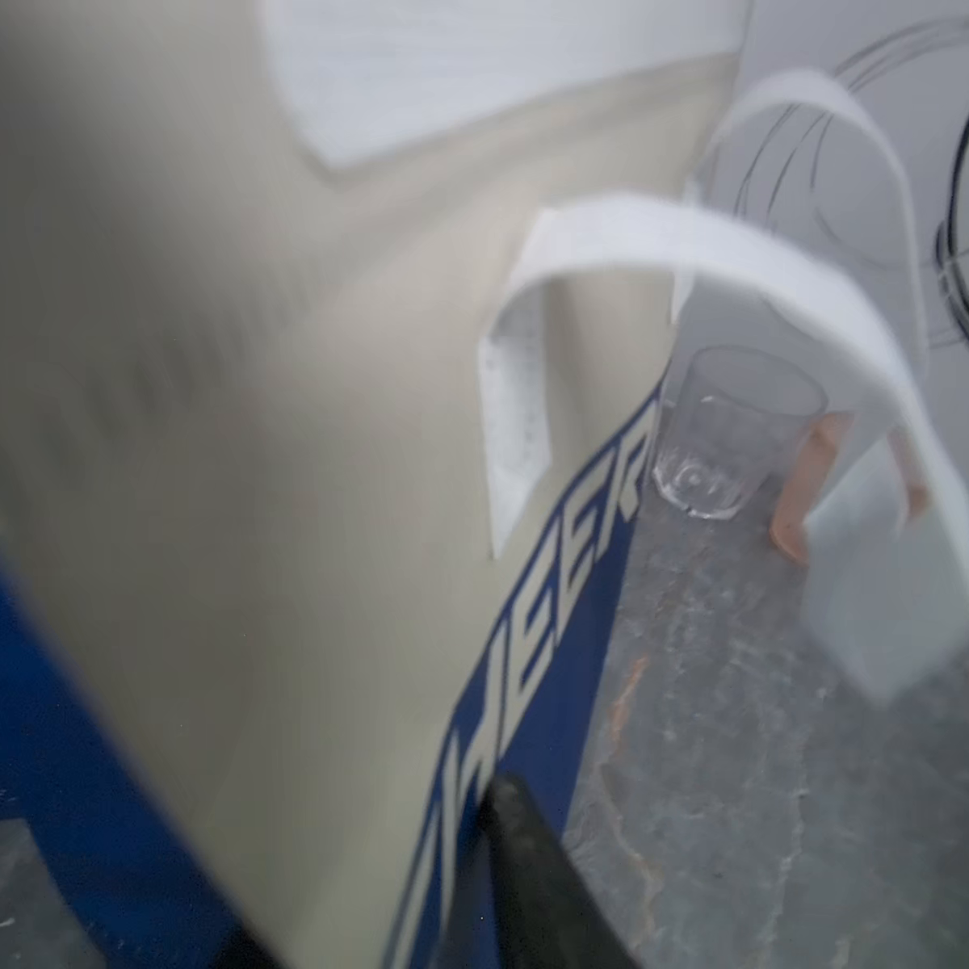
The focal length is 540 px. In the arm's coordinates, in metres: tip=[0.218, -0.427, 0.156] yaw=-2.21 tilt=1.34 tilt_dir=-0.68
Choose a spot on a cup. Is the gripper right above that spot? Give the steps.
Cup: pixel (736, 446)
Going straight down, the gripper lands: below the picture
Gap right in the picture ≈ 0.227 m
Gap up in the picture ≈ 0.250 m
Picture right, in the arm's axes = (cos(yaw), sin(yaw)) = (cos(-2.21), sin(-2.21)) = (-0.597, -0.803)
Picture up, in the arm's axes = (-sin(yaw), cos(yaw)) = (0.803, -0.597)
Move = gap right * picture right + gap up * picture up = 0.227 * (-0.597, -0.803) + 0.250 * (0.803, -0.597) = (0.065, -0.332) m
Target = tip + move = (0.218, -0.427) + (0.065, -0.332) = (0.283, -0.759) m
Length of the move = sqrt(0.065^2 + (-0.332)^2) = 0.338 m
Lined up (within 0.02 m)? 0.338 >= 0.02, so no
